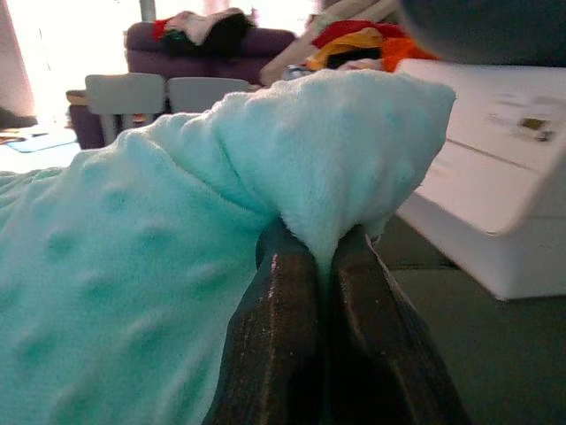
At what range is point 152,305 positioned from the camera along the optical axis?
89 millimetres

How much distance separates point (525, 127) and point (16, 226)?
0.48m

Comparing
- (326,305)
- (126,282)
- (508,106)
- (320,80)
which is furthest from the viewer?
(508,106)

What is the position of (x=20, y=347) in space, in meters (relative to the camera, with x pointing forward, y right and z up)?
(0.084, -0.061, -0.031)

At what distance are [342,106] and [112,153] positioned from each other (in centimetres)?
7.8

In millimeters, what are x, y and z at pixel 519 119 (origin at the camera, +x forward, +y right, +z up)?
(420, 277, 111)

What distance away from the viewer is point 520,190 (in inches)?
15.86

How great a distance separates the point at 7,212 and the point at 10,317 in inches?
1.83

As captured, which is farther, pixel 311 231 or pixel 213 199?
pixel 213 199

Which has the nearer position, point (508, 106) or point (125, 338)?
point (125, 338)

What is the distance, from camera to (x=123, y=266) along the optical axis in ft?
0.30

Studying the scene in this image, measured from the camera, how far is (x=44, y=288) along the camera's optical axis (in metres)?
0.09

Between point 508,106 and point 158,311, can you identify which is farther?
point 508,106

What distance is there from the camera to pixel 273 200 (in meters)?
0.09

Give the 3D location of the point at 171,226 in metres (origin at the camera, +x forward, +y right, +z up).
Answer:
(0.098, -0.031, -0.004)

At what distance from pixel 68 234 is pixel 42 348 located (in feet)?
0.10

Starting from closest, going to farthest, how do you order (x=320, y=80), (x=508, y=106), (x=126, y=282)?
(x=126, y=282) → (x=320, y=80) → (x=508, y=106)

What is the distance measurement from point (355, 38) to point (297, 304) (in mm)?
1075

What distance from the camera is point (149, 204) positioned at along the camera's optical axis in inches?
3.94

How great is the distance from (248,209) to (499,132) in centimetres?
45.0

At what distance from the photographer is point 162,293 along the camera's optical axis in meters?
0.09

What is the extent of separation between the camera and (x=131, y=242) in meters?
0.09

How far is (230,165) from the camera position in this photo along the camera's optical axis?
0.10 metres
